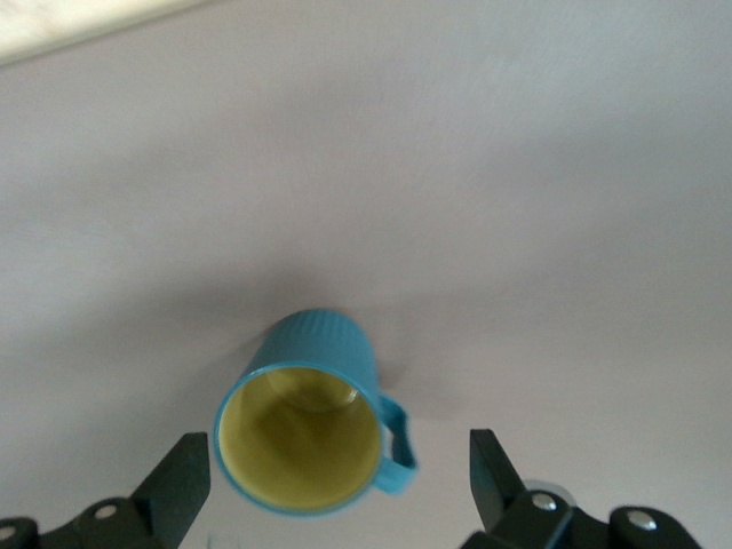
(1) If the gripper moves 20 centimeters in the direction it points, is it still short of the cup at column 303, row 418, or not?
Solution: no
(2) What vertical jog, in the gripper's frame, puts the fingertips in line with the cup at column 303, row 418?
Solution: down 4.1 centimeters
